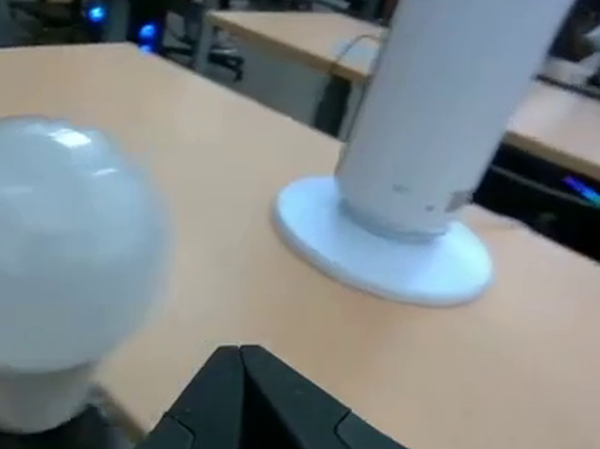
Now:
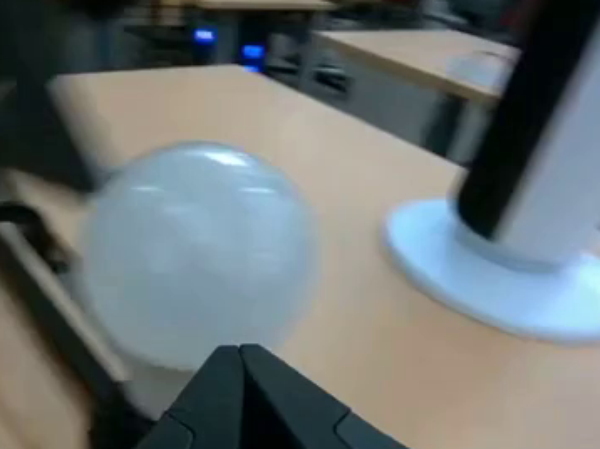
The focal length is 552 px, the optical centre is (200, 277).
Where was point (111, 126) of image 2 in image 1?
out of view
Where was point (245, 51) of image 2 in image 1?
[140, 30]
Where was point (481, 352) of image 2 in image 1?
[365, 319]
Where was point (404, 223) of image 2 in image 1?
[294, 200]
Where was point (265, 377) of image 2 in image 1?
on the gripper
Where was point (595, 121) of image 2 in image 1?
[456, 99]
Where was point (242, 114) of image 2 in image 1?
[133, 94]
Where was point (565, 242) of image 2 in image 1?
[436, 212]
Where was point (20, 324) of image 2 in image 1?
out of view
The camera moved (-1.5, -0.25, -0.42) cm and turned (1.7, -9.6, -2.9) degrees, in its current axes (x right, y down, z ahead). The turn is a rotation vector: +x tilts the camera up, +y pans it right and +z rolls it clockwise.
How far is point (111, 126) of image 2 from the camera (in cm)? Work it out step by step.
Same point in image 1: out of view, so can't triangulate
Depth by eye ≈ 92.2 cm
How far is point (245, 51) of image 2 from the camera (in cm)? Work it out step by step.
Same point in image 1: (140, 30)
Lens distortion: small
Without the rotation = (140, 30) rotated by (-1.7, 9.6, 2.9) degrees = (245, 50)
Parallax in y = 50 - 51 = -1 px, too small to triangulate
Depth by eye ≈ 285.0 cm
